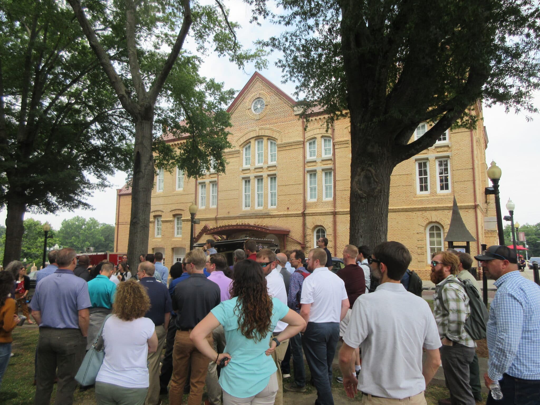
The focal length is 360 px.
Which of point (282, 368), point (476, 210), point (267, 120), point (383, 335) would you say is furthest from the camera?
point (267, 120)

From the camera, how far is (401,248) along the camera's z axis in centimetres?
263

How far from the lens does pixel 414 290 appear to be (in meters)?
6.19

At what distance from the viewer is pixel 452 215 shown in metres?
17.8

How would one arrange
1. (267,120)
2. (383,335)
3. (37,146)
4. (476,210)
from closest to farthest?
(383,335) < (37,146) < (476,210) < (267,120)

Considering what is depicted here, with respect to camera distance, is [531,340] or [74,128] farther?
[74,128]

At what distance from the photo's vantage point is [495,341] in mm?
3084

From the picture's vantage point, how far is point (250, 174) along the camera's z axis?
26.3m

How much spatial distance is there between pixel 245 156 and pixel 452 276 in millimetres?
23353

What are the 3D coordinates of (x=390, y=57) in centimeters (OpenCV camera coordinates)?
(287, -346, 848)

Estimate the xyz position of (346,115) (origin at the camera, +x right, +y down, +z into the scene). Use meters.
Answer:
(2.56, -2.91, 11.95)

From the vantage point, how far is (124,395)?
3.17 metres

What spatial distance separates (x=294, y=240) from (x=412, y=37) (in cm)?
1689

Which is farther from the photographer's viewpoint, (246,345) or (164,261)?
(164,261)

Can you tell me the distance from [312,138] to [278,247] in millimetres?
8079

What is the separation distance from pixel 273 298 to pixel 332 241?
19.9 metres

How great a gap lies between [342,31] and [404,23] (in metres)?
1.42

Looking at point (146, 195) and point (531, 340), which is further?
point (146, 195)

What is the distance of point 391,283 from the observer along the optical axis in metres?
2.63

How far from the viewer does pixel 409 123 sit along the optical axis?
28.6ft

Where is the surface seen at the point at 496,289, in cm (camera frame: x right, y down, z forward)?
(219, 84, 343)

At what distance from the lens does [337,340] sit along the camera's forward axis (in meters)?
4.88

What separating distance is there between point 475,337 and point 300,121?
21479 mm
